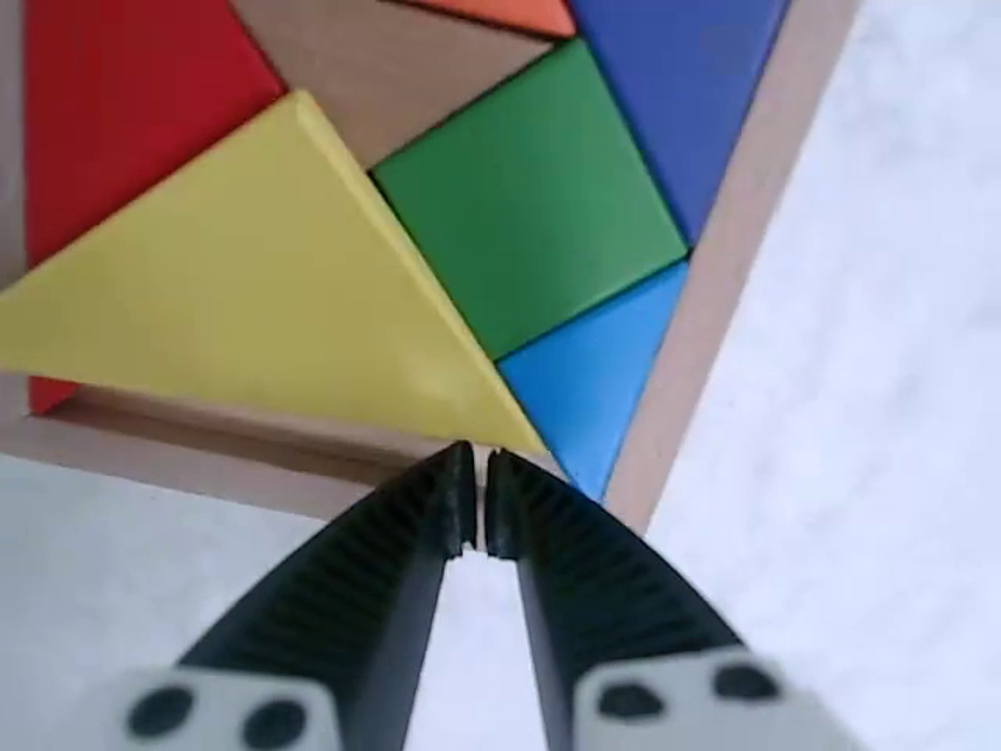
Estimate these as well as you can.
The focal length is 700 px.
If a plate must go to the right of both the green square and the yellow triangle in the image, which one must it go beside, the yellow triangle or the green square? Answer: the green square
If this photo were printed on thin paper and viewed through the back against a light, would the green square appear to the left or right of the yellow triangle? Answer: left
